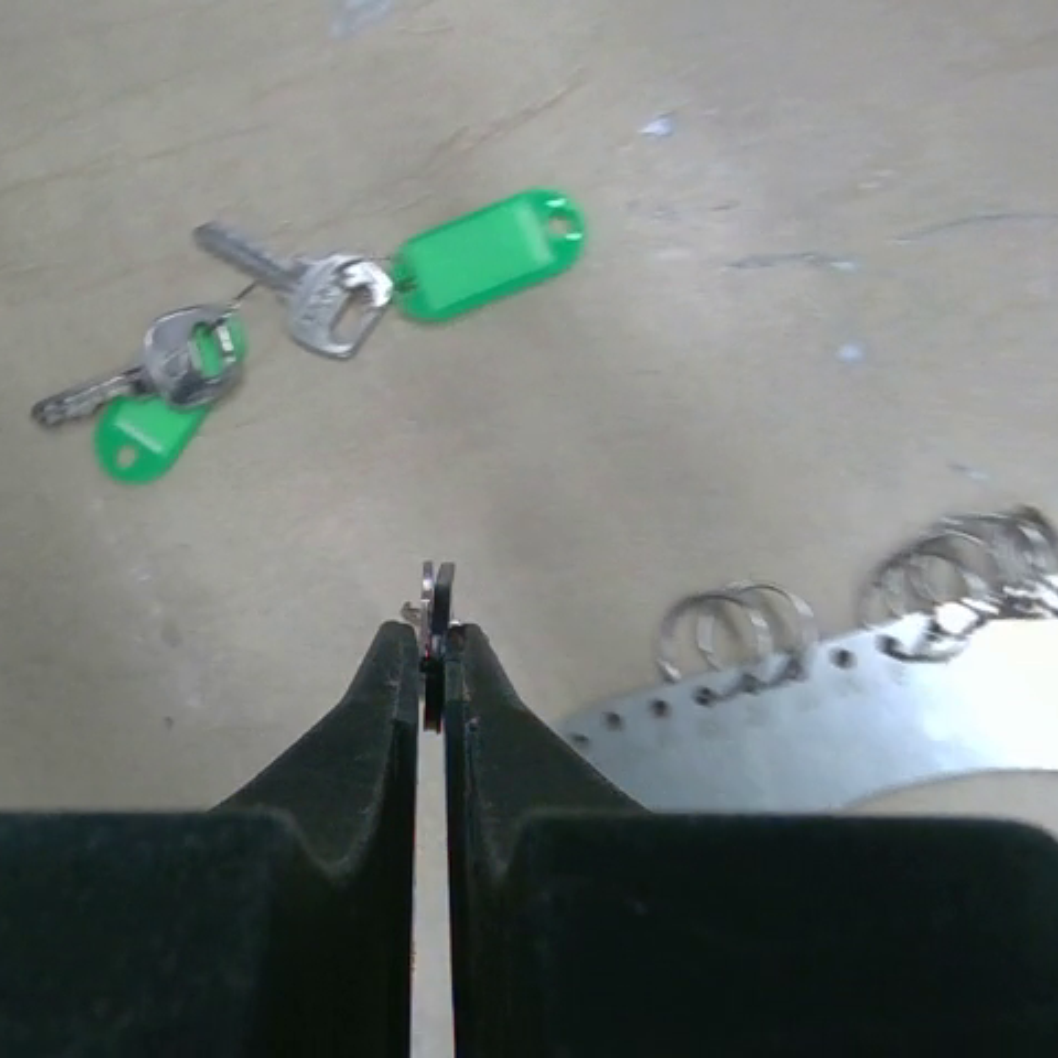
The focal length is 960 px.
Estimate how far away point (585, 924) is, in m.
0.032
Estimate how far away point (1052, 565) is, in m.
0.203
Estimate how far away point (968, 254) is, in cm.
21.6
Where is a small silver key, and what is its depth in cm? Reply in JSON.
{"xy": [325, 285], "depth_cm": 23.1}
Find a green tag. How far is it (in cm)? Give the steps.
Location: (505, 247)
Endpoints: (403, 289), (580, 216)
Size in pixels = sqrt((580 - 403)^2 + (289 - 216)^2) = 191 px
Physical size: about 4.6 cm
Depth = focal length * physical size / size in pixels = 960 * 4.6 / 191 = 23.1 cm
